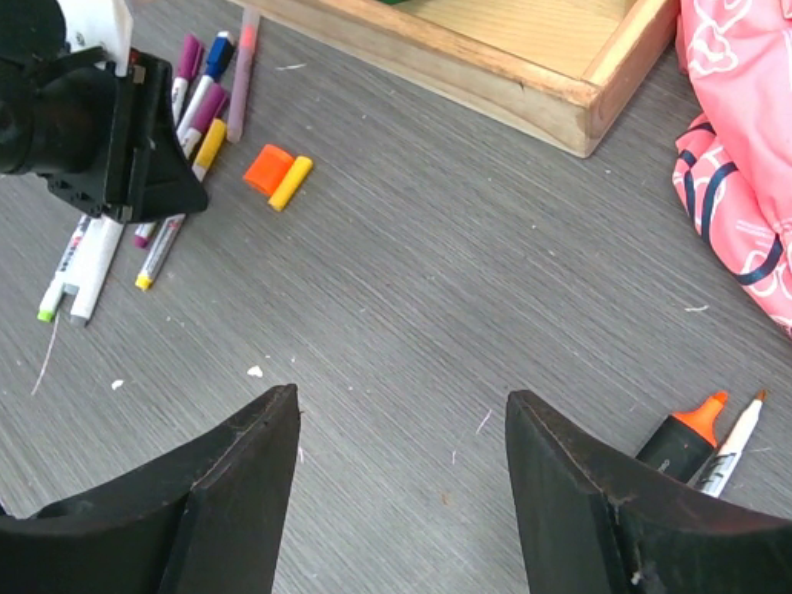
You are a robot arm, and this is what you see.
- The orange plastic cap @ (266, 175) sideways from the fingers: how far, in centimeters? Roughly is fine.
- Roughly 10 cm left for the orange plastic cap @ (266, 175).
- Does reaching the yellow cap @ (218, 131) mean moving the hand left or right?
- Going by the photo, left.
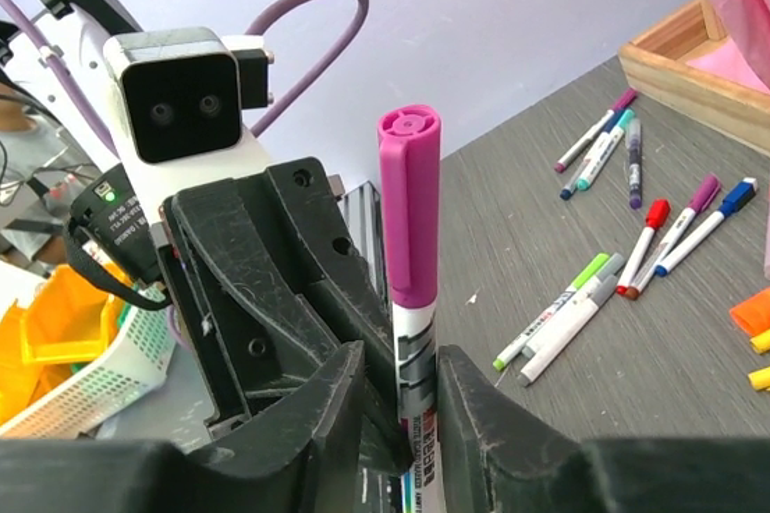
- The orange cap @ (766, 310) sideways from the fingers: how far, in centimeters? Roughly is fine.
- Roughly 24 cm right for the orange cap @ (766, 310).
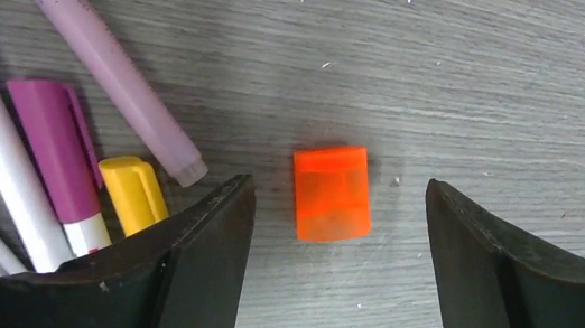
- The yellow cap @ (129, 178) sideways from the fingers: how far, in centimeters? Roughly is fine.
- Roughly 6 cm left for the yellow cap @ (129, 178).
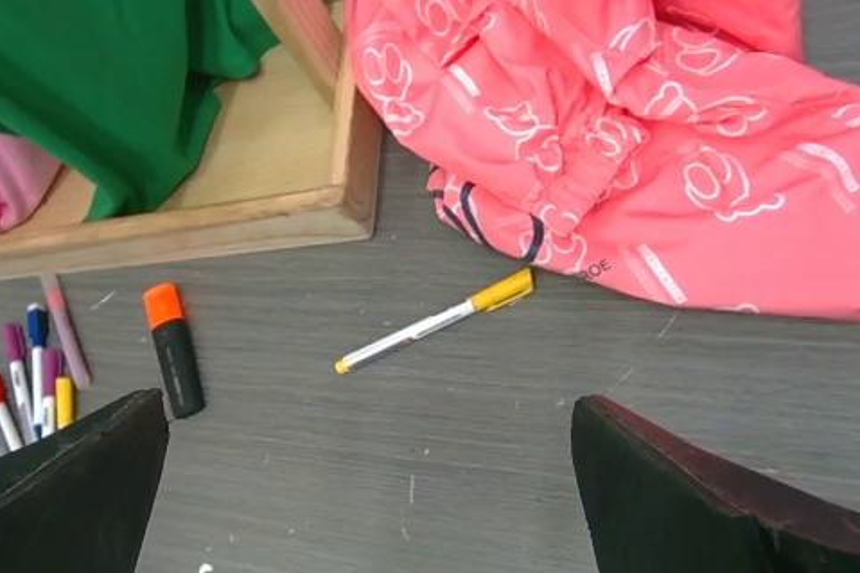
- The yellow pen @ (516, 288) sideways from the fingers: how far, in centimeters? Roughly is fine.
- Roughly 9 cm right for the yellow pen @ (516, 288).
